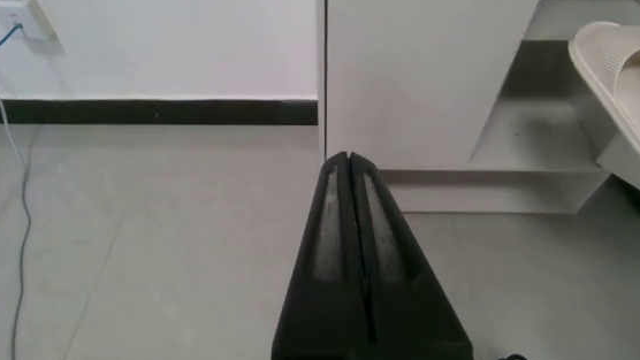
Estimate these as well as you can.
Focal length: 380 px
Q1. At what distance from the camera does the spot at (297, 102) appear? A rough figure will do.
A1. 73 cm

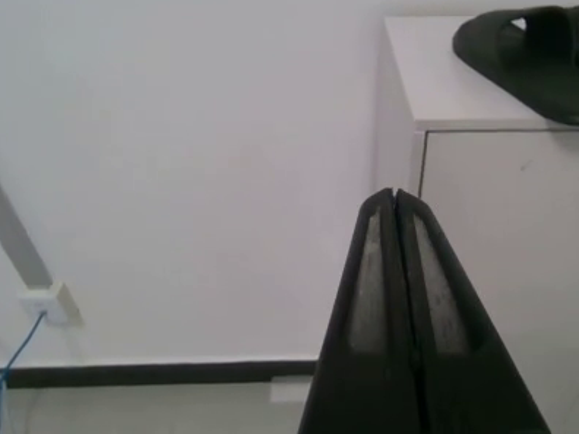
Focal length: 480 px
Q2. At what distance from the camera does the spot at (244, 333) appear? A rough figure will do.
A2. 81 cm

